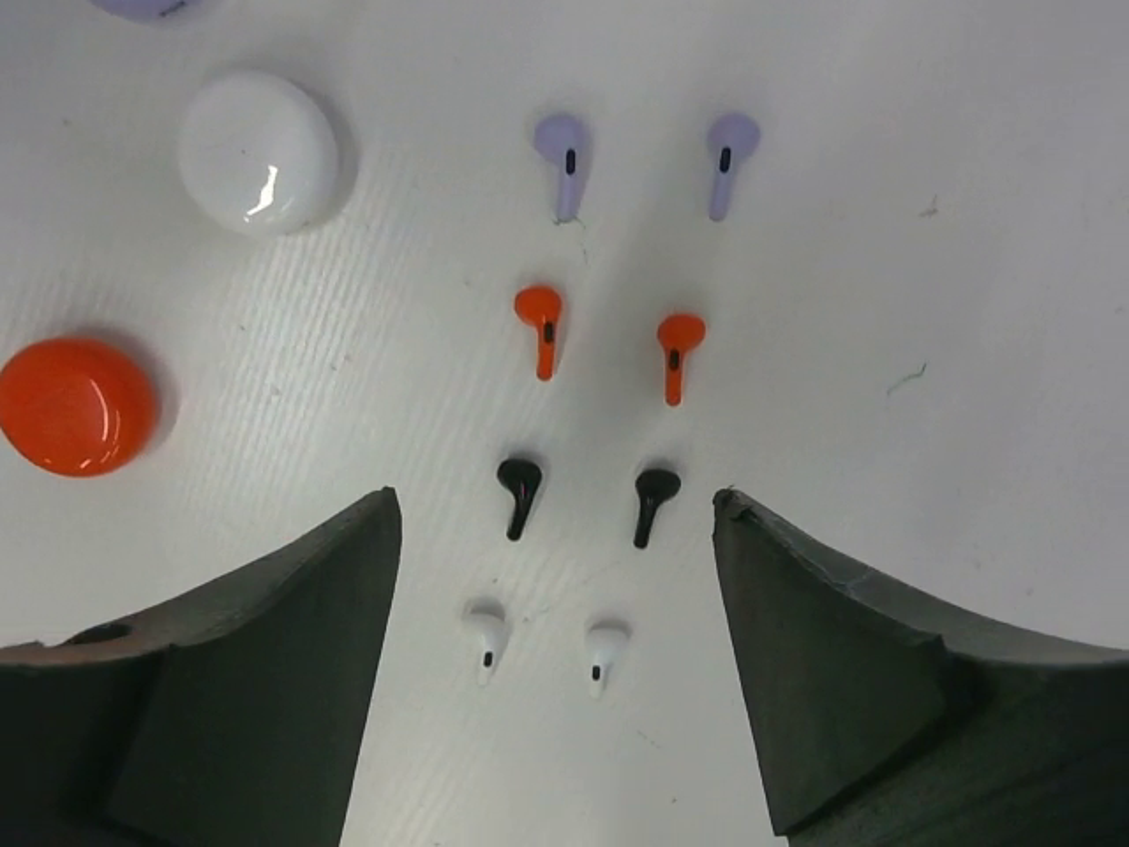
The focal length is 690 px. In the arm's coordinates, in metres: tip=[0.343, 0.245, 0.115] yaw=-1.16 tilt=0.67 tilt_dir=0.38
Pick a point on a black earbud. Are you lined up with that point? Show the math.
Black earbud: pixel (519, 475)
Going straight down, the gripper lands at: (552, 409)
Offset right in the picture ~ -0.012 m
Offset up in the picture ~ -0.023 m
Picture right, in the arm's axes = (cos(yaw), sin(yaw)) = (cos(-1.16), sin(-1.16)) = (0.399, -0.917)
Picture up, in the arm's axes = (-sin(yaw), cos(yaw)) = (0.917, 0.399)
Move = offset right * picture right + offset up * picture up = -0.012 * (0.399, -0.917) + (-0.023) * (0.917, 0.399) = (-0.026, 0.002) m
New position = tip + move = (0.343, 0.245) + (-0.026, 0.002) = (0.317, 0.247) m
Distance to move = sqrt((-0.026)**2 + 0.002**2) = 0.026 m
Lined up (within 0.02 m)? 0.026 >= 0.02, so no
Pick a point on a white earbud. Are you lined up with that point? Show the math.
White earbud: pixel (484, 618)
Going straight down, the gripper lands at: (552, 409)
Offset right in the picture ~ -0.027 m
Offset up in the picture ~ -0.081 m
Picture right, in the arm's axes = (cos(yaw), sin(yaw)) = (cos(-1.16), sin(-1.16)) = (0.399, -0.917)
Picture up, in the arm's axes = (-sin(yaw), cos(yaw)) = (0.917, 0.399)
Move = offset right * picture right + offset up * picture up = -0.027 * (0.399, -0.917) + (-0.081) * (0.917, 0.399) = (-0.085, -0.008) m
New position = tip + move = (0.343, 0.245) + (-0.085, -0.008) = (0.258, 0.237) m
Distance to move = sqrt((-0.085)**2 + (-0.008)**2) = 0.085 m
Lined up (within 0.02 m)? 0.085 >= 0.02, so no
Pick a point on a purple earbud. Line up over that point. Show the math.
Purple earbud: pixel (558, 136)
Going straight down, the gripper lands at: (552, 409)
Offset right in the picture ~ 0.003 m
Offset up in the picture ~ 0.092 m
Picture right, in the arm's axes = (cos(yaw), sin(yaw)) = (cos(-1.16), sin(-1.16)) = (0.399, -0.917)
Picture up, in the arm's axes = (-sin(yaw), cos(yaw)) = (0.917, 0.399)
Move = offset right * picture right + offset up * picture up = 0.003 * (0.399, -0.917) + 0.092 * (0.917, 0.399) = (0.086, 0.034) m
New position = tip + move = (0.343, 0.245) + (0.086, 0.034) = (0.429, 0.279) m
Distance to move = sqrt(0.086**2 + 0.034**2) = 0.092 m
Lined up before moving (within 0.02 m)? 0.092 >= 0.02, so no
